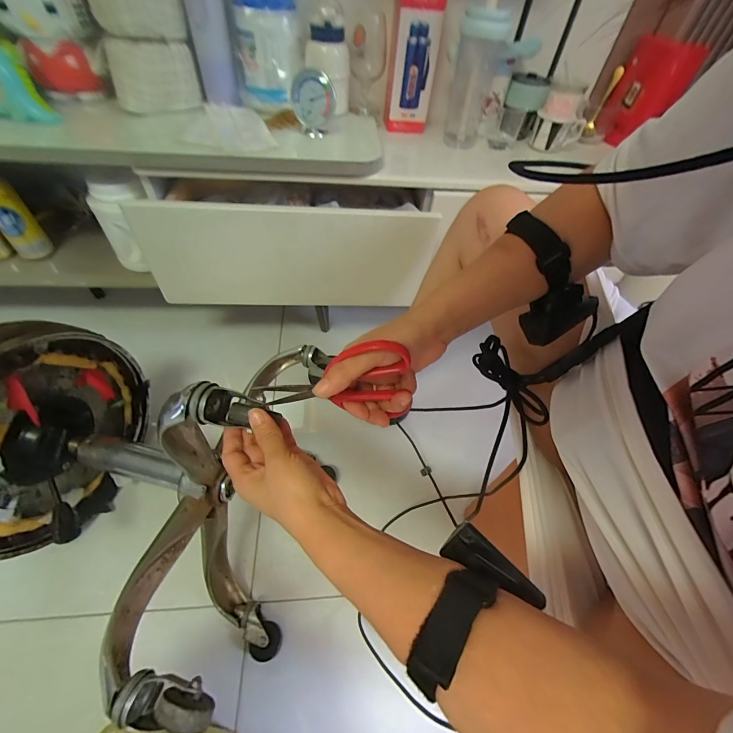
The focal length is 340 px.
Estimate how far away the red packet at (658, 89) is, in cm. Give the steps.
Edges: (675, 40), (614, 146)
Real span: about 27.3 cm
Span in pixels = sqrt((675 - 614)^2 + (146 - 40)^2) = 122 px
Depth = focal length * real span / span in pixels = 340 * 27.3 / 122 = 76.1 cm
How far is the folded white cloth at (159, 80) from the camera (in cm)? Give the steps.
Edges: (110, 74), (197, 74)
Real span: about 15.5 cm
Span in pixels = 197 - 110 = 87 px
Depth = focal length * real span / span in pixels = 340 * 15.5 / 87 = 60.6 cm
